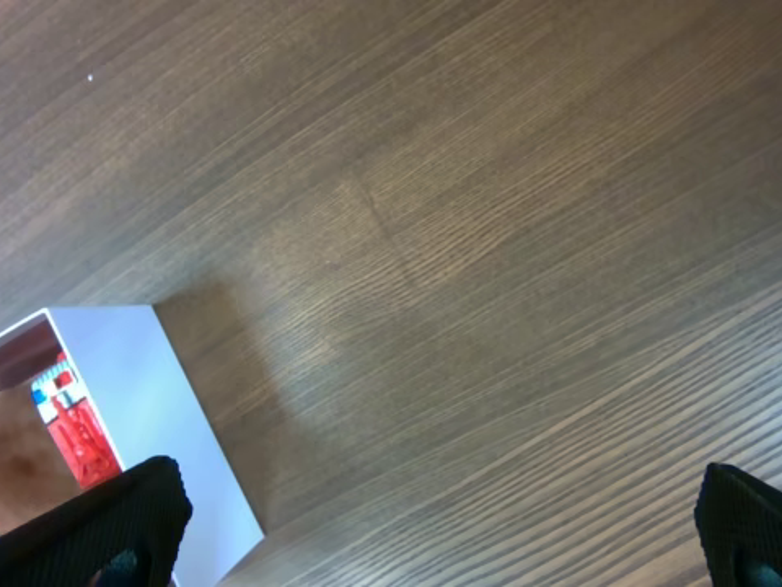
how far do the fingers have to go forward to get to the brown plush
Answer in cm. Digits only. 17.0
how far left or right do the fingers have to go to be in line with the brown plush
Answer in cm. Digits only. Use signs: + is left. 27.0
